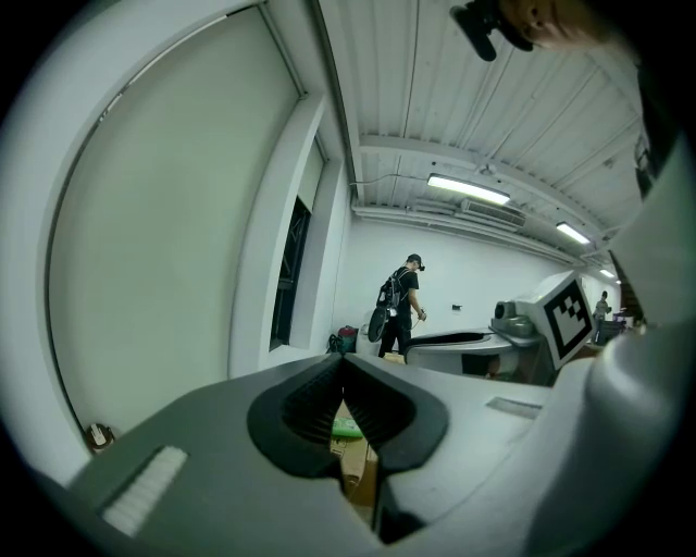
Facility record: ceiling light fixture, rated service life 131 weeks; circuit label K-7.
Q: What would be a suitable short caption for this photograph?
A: Gripper's view of an indoor workspace
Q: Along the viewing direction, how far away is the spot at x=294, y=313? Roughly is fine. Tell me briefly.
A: 1.6 metres or so.
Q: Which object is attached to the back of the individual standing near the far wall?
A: A backpack
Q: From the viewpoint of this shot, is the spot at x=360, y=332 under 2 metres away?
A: Nope.
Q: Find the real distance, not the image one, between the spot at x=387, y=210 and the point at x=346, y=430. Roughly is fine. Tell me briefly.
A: Approximately 2.9 metres.
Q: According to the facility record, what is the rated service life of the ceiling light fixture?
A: 131 weeks
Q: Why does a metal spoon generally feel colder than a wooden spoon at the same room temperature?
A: Metal conducts heat away from the hand more quickly than wood does.
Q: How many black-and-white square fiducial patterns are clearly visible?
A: One
